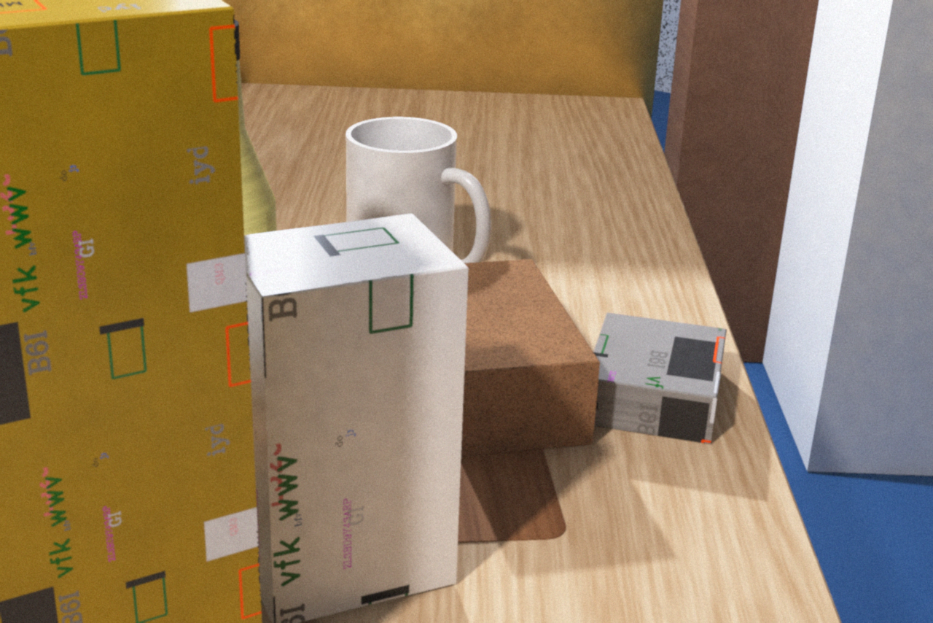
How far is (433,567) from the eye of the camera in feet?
1.96

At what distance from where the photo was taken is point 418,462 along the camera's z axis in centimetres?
56.7

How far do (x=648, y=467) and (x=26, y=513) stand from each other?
0.37 meters

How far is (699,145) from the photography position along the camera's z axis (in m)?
2.18

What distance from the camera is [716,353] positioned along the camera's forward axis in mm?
763

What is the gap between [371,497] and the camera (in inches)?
22.24

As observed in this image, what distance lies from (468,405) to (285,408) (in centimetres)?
18.3

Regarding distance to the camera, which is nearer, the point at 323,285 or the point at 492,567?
the point at 323,285

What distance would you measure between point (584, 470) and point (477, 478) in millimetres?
60

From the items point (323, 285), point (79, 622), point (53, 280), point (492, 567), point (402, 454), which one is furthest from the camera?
point (492, 567)

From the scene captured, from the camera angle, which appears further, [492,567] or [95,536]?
[492,567]

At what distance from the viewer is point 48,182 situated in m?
0.39

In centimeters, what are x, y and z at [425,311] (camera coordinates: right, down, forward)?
(-1.7, 0.0, 53.5)

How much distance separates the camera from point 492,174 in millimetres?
1118

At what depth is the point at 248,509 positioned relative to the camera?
0.48 meters

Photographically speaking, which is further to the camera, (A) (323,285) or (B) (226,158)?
(A) (323,285)

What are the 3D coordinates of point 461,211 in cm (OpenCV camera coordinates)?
(-0.4, -8.1, 103.7)

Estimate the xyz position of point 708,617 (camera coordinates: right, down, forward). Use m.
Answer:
(0.112, 0.142, 0.594)

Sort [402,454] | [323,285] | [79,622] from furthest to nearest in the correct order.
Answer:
1. [402,454]
2. [323,285]
3. [79,622]

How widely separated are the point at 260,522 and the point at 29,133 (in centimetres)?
24.1

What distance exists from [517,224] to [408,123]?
161 mm

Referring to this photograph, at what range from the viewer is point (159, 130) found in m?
0.40

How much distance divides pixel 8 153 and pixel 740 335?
2.07 meters
